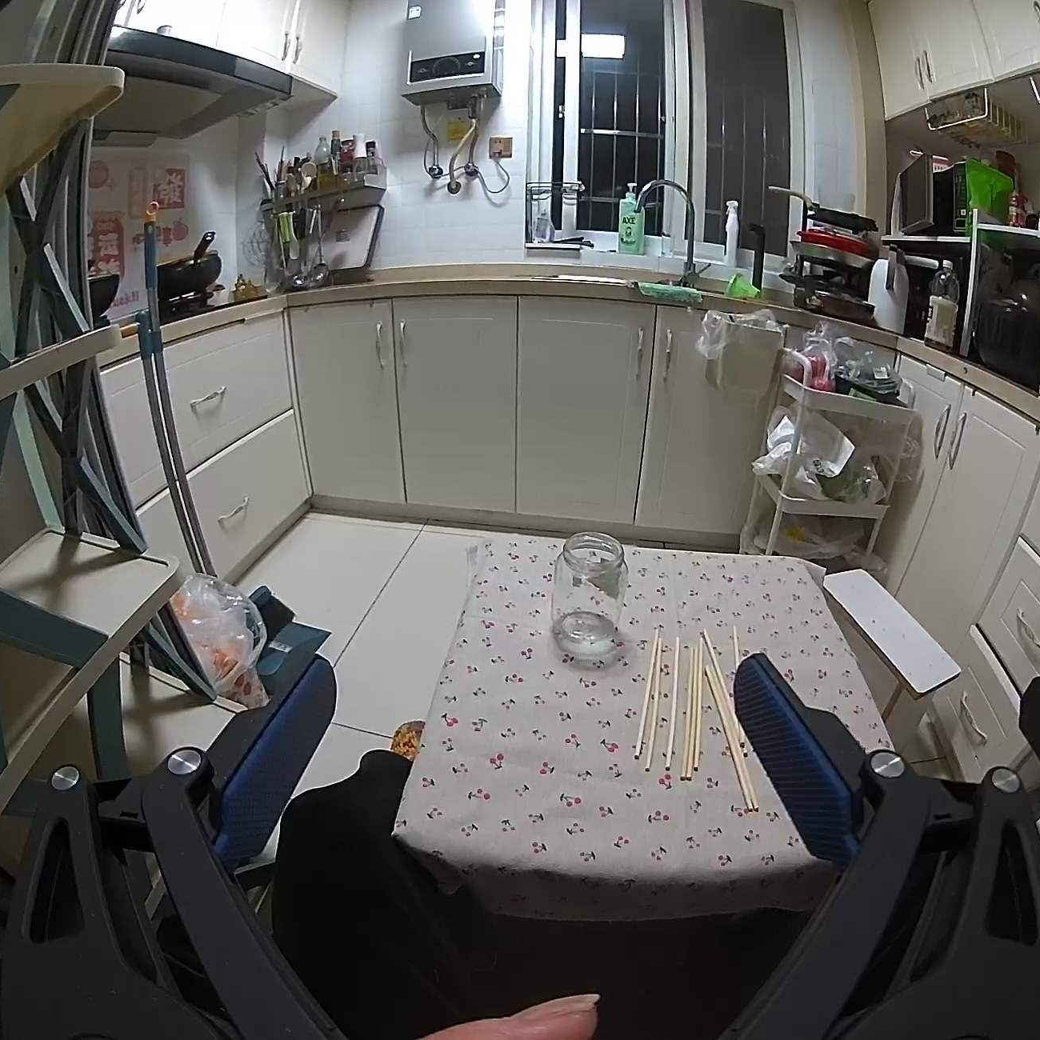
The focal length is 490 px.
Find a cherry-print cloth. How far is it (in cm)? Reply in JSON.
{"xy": [529, 799], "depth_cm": 38.3}
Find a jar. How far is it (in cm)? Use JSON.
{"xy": [591, 575], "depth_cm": 51.4}
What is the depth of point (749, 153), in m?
1.377
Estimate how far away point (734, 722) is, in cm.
45.3
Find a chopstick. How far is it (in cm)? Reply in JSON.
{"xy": [658, 626], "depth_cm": 59.7}
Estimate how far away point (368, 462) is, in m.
1.550
